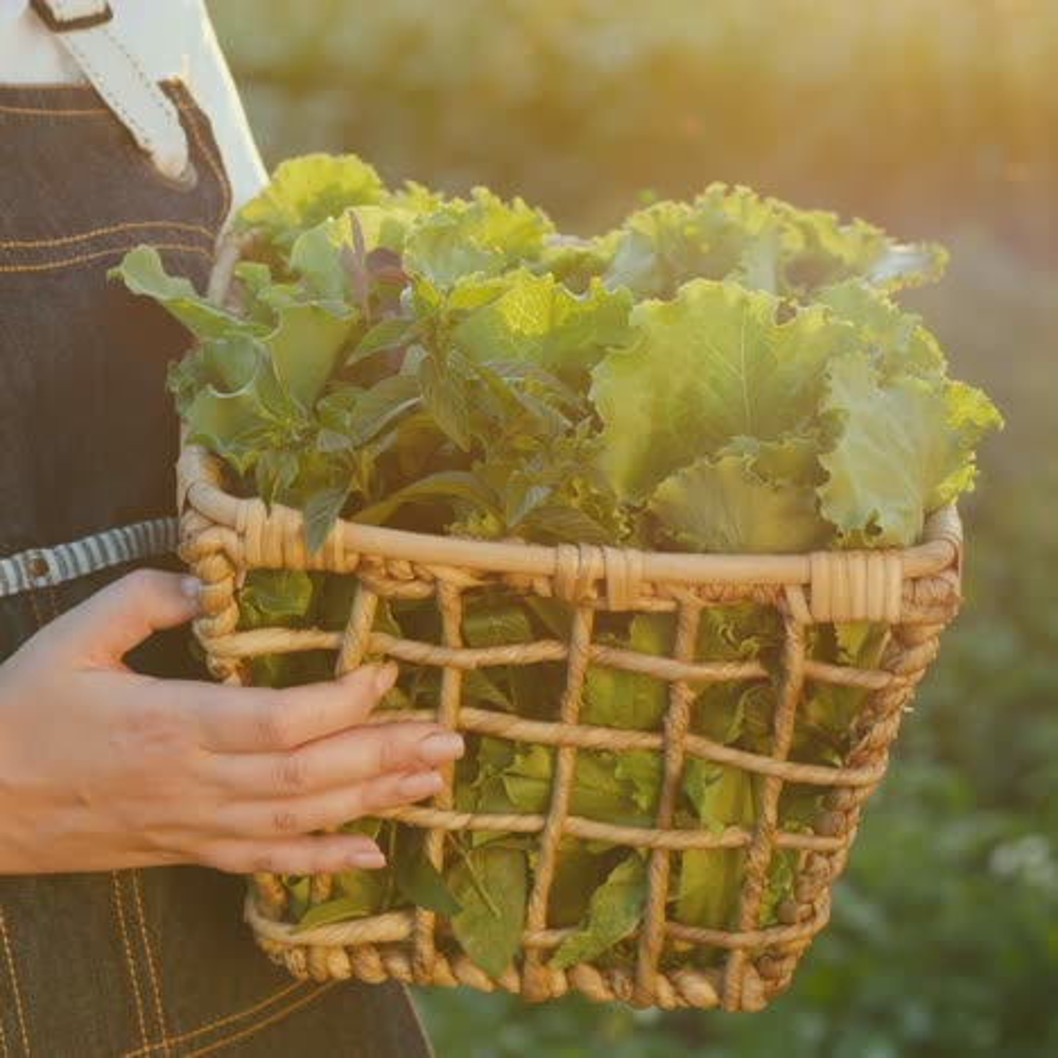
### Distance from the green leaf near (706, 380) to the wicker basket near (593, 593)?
Close to 9.7 cm.

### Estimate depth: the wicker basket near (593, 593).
88.0 cm, roughly.

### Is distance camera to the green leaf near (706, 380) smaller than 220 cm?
Yes

